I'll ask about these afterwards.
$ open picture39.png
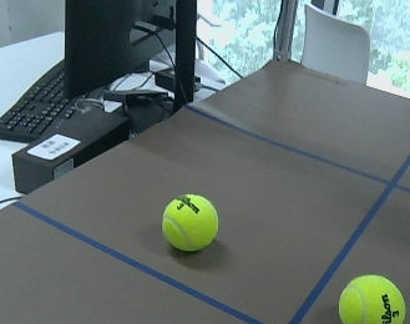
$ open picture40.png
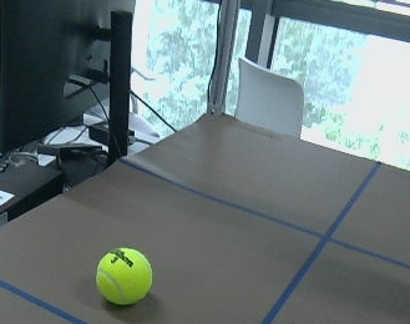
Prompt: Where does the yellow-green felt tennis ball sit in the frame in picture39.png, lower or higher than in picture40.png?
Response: higher

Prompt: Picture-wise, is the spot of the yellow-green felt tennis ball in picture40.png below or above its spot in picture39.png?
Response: below

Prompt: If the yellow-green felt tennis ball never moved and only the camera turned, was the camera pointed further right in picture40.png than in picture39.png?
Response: yes

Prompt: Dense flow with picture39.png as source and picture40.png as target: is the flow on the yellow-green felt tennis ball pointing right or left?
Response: left

